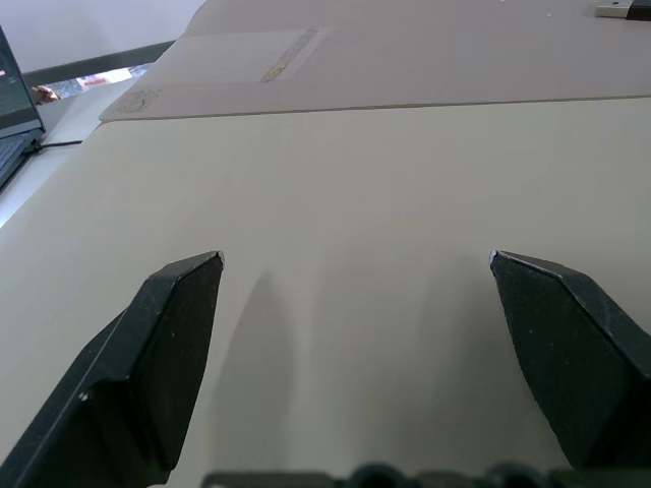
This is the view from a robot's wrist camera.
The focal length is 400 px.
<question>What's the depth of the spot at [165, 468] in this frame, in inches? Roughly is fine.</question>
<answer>~3 inches.</answer>
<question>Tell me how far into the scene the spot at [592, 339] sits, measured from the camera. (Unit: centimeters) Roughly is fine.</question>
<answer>~6 centimeters.</answer>
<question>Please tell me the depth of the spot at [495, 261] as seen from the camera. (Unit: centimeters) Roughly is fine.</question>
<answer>~10 centimeters.</answer>
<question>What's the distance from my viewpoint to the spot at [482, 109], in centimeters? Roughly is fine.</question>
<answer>~17 centimeters.</answer>
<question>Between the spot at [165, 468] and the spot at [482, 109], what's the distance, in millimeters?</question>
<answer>~164 millimeters.</answer>
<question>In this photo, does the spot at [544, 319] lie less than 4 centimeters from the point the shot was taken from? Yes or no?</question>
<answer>No.</answer>
